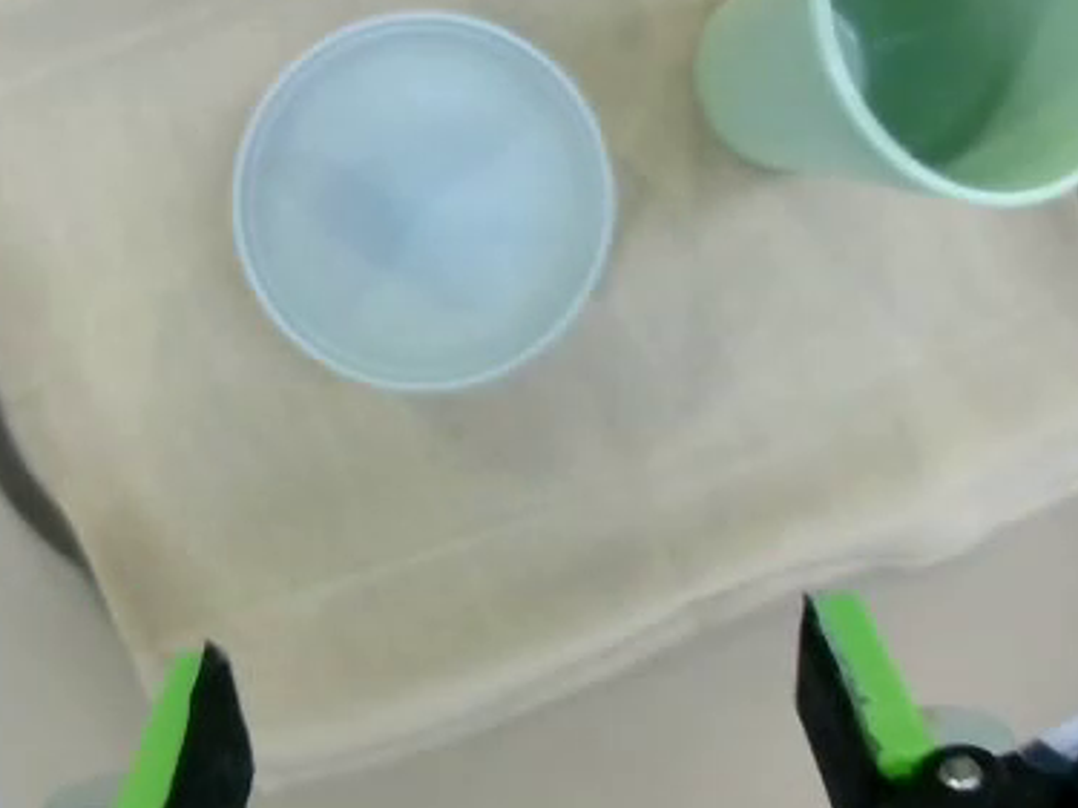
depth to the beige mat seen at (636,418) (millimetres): 376
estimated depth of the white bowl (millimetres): 337
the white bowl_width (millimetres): 122
